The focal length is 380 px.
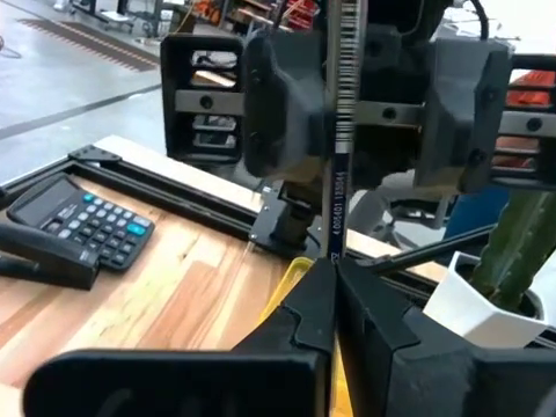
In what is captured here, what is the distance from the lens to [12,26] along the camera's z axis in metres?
4.088

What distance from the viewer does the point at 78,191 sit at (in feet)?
1.772

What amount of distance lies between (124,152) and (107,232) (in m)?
0.271

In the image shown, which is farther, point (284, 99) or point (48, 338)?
point (48, 338)

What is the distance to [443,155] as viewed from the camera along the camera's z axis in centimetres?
14.2

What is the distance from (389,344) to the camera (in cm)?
6.0

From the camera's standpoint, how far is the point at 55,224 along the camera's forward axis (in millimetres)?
468

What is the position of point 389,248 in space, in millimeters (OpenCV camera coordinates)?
(220, 78, 721)

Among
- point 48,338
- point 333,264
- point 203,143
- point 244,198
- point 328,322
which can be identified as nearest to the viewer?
point 328,322

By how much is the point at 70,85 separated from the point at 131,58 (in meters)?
1.502

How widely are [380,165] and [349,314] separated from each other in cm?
10.3

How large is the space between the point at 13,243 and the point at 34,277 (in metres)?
0.043

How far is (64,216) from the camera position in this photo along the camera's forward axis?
0.487 m

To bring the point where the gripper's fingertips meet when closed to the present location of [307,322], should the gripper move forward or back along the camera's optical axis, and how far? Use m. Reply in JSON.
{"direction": "back", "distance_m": 0.041}

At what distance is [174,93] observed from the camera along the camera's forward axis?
0.165 m

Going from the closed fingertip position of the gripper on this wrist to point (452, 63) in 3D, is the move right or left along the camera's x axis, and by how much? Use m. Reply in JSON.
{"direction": "right", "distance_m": 0.054}

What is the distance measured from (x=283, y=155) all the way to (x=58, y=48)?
4.772 metres

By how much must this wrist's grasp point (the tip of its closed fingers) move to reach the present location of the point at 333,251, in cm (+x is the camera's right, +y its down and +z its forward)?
(-0.2, -0.7, 0.2)

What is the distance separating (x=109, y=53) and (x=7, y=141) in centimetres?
261.1

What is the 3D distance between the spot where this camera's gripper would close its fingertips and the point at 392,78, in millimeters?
101

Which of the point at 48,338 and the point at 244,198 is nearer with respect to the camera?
the point at 48,338

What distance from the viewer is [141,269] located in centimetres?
49.4

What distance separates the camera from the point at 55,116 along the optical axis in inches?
108.76

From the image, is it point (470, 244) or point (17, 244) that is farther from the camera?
point (470, 244)

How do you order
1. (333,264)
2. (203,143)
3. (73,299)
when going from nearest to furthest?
(333,264), (203,143), (73,299)

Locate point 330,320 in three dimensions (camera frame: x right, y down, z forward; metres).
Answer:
(0.010, 0.021, 0.069)

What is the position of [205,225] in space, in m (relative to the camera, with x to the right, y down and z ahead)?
(-0.117, 0.028, 0.627)
